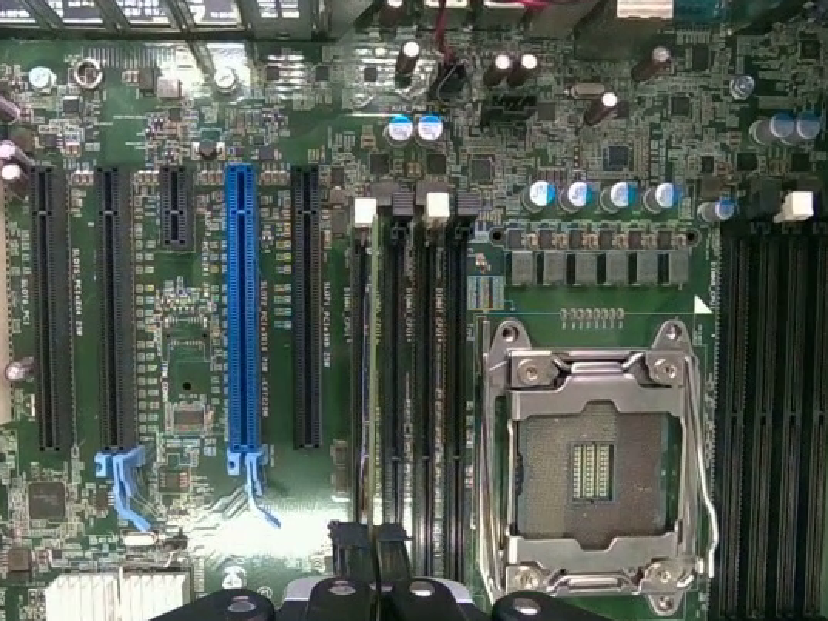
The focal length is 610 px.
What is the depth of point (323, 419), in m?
0.202
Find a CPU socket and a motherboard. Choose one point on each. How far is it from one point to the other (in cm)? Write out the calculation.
CPU socket: pixel (594, 490), depth ≈ 20.4 cm
Motherboard: pixel (258, 298), depth ≈ 19.9 cm
Gap in the image plane ≈ 13.0 cm
Depth gap = 20.4 − 19.9 = 0.5 cm
Total distance = √(gap in the image plane² + depth gap²) = √(13.0² + 0.5²) = 13.0 cm
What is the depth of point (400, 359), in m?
0.201
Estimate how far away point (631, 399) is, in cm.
19.8
